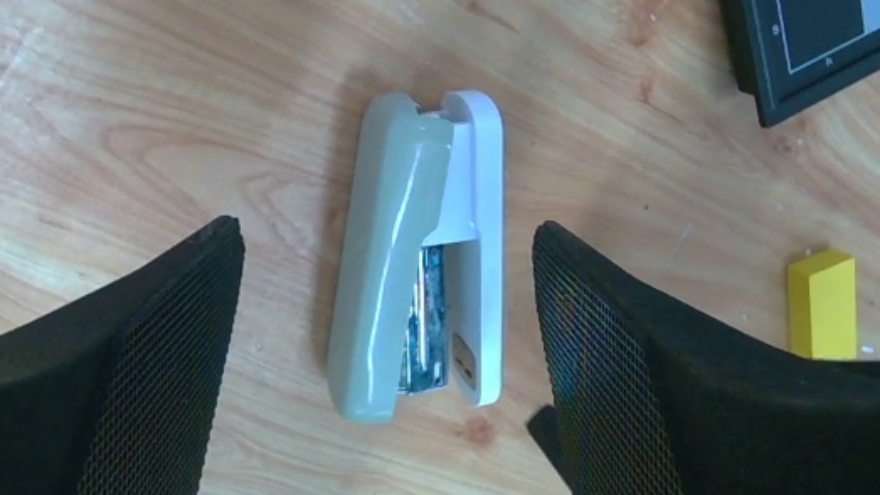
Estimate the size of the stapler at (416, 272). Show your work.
True size ≈ 9.3 cm
Edges: (416, 105), (416, 393)
Size in the image = 393 - 105 = 288 px
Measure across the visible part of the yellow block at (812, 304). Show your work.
True size ≈ 3.0 cm
Edges: (788, 305), (857, 303)
Size in the image = √((857 - 788)² + (305 - 303)²) = 69 px
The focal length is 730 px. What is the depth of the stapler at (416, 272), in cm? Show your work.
Depth = focal length × true size / size in the image = 730 × 9.3 / 288 = 23.6 cm
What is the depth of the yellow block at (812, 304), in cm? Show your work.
Depth = focal length × true size / size in the image = 730 × 3.0 / 69 = 31.7 cm
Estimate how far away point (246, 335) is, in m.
0.237
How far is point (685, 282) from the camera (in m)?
0.290
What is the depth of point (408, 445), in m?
0.266
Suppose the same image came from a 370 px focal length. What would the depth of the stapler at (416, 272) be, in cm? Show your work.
Depth = focal length × true size / size in the image = 370 × 9.3 / 288 = 11.9 cm
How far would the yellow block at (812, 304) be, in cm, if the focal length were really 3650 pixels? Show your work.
Depth = focal length × true size / size in the image = 3650 × 3.0 / 69 = 158.7 cm
